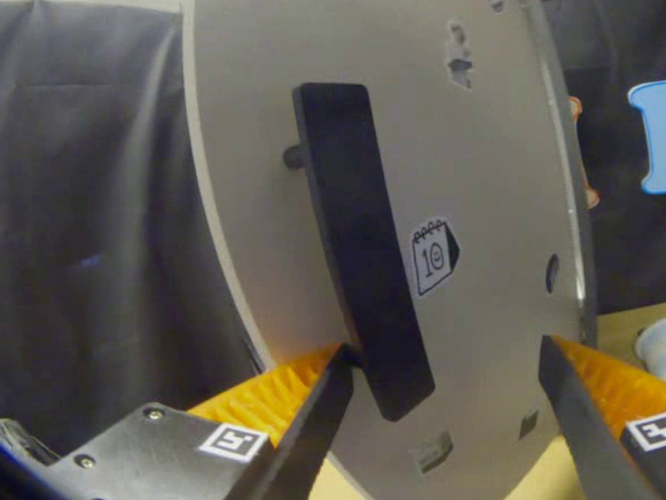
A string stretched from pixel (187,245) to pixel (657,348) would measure 1.26 m.
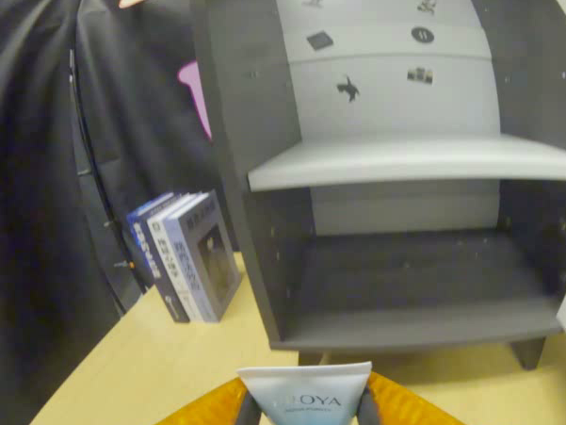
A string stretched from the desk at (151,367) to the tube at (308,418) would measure 0.49 m.
